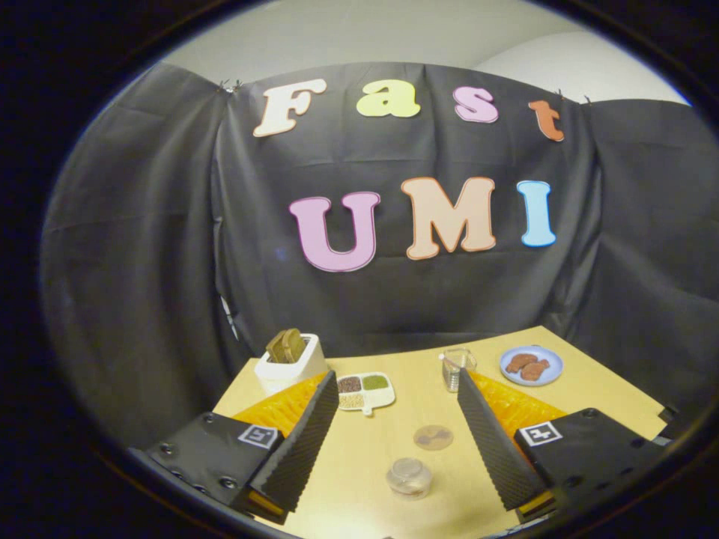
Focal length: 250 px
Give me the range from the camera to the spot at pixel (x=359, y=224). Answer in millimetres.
about 764 millimetres

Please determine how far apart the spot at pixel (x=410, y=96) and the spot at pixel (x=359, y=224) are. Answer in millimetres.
about 582 millimetres

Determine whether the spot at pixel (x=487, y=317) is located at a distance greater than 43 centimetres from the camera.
yes

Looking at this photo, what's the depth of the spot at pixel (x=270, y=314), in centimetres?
about 84.4 centimetres

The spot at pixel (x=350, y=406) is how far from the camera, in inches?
about 18.7 inches

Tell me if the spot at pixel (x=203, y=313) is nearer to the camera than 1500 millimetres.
yes

